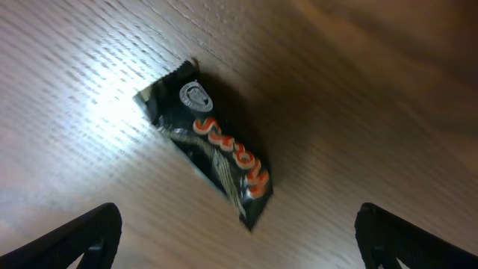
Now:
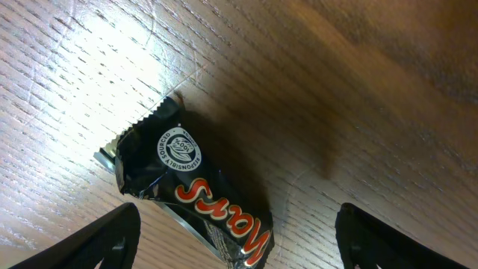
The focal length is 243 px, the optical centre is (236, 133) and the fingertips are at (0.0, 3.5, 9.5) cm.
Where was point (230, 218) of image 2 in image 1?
[236, 152]
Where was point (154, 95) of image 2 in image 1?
[175, 60]
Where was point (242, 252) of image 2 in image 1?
[245, 182]
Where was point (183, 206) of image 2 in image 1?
[199, 137]
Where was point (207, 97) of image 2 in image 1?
[217, 61]
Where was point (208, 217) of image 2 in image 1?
[218, 147]
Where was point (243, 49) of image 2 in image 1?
[244, 22]
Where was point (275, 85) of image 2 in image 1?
[269, 49]
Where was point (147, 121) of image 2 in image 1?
[171, 76]
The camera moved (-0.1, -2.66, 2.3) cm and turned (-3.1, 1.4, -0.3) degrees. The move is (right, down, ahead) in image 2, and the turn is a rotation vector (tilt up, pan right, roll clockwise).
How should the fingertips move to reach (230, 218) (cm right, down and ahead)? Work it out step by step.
Same point in image 1: (236, 152)
Lens distortion: small
Corrected for the turn = (236, 152) rotated by (3.1, -1.4, 0.3) degrees = (230, 139)
Disparity in y = 139 − 218 = -79 px
Pixels from centre = 139 − 133 = 6 px
Depth = (focal length × move down − pixels from centre × move ahead) ÷ disparity = (243 × (-2.66) − 6 × 2.3) ÷ (-79) = (-646.38 − 13.8) ÷ (-79) = -660.18 ÷ (-79) = 8.4 cm
Right of the camera = (x − centre x) × depth ÷ focal length = (230 − 236) × 8.4 ÷ 243 = -0.2 cm
Down from the camera = (y − centre y) × depth ÷ focal length = (218 − 133) × 8.4 ÷ 243 = 2.9 cm
From the fingertips = (right, down, depth) − fingertips = (-0.2, 2.9, 8.4) − (0.0, 3.5, 9.5) = (-0.2, -0.6, -1.1) cm
Would the fingertips close on that exact spot? yes
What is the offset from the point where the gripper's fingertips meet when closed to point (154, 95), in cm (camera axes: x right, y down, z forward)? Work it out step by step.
Same point in image 1: (175, 60)
Lens distortion: small
Corrected for the turn = (175, 60) rotated by (3.1, -1.4, 0.3) degrees = (168, 45)
Disparity in y = 45 − 95 = -50 px
Pixels from centre = 45 − 133 = -88 px
Depth = (focal length × move down − pixels from centre × move ahead) ÷ disparity = (243 × (-2.66) − (-88) × 2.3) ÷ (-50) = (-646.38 − (-202.4)) ÷ (-50) = -443.98 ÷ (-50) = 8.9 cm
Right of the camera = (x − centre x) × depth ÷ focal length = (154 − 236) × 8.9 ÷ 243 = -3.0 cm
Down from the camera = (y − centre y) × depth ÷ focal length = (95 − 133) × 8.9 ÷ 243 = -1.4 cm
From the fingertips = (right, down, depth) − fingertips = (-3.0, -1.4, 8.9) − (0.0, 3.5, 9.5) = (-3.0, -4.9, -0.6) cm
Would the fingertips close on that exact spot? no
